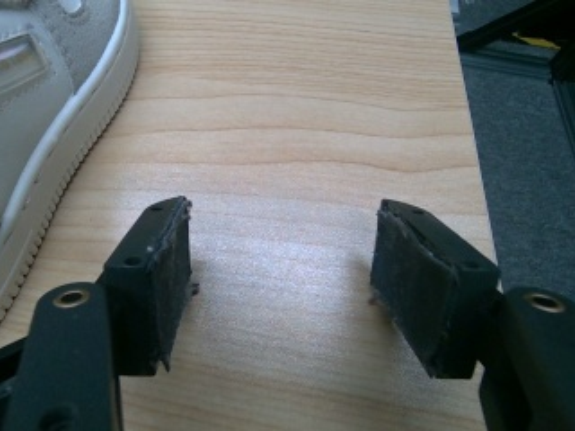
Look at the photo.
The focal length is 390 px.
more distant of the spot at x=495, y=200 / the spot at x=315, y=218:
The spot at x=495, y=200
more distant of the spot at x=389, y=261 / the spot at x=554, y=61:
The spot at x=554, y=61
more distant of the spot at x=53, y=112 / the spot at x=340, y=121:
The spot at x=340, y=121
